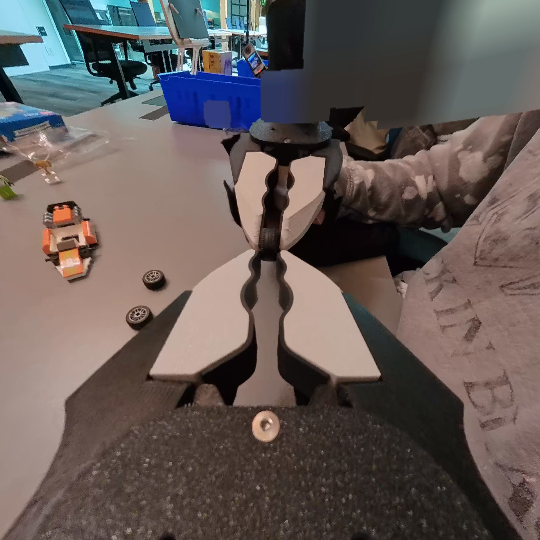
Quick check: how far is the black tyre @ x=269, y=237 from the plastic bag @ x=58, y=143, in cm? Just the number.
54.9
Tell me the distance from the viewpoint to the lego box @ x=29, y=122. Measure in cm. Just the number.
42.3
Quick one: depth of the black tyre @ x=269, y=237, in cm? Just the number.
13.8
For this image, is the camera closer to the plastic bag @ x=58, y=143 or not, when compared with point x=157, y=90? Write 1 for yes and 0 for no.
1
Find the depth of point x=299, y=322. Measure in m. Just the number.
0.080
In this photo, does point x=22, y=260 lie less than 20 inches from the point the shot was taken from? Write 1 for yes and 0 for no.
1
